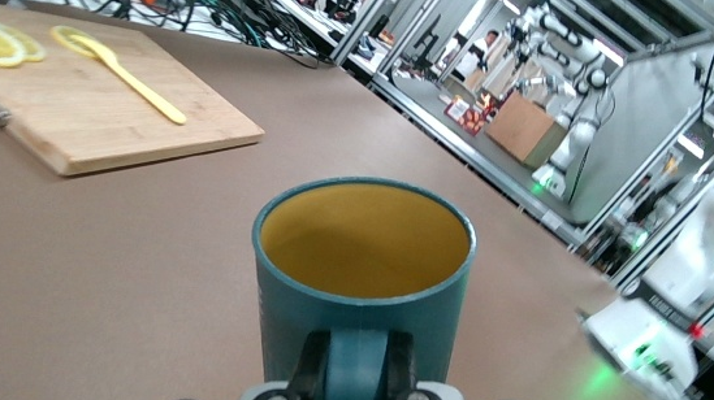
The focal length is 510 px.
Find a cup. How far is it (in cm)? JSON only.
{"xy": [364, 257], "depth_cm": 21.0}
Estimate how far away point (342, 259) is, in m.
0.21
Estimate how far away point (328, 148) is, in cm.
86.9
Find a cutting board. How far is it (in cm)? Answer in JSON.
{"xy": [76, 114], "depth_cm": 43.3}
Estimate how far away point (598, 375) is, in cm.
78.9
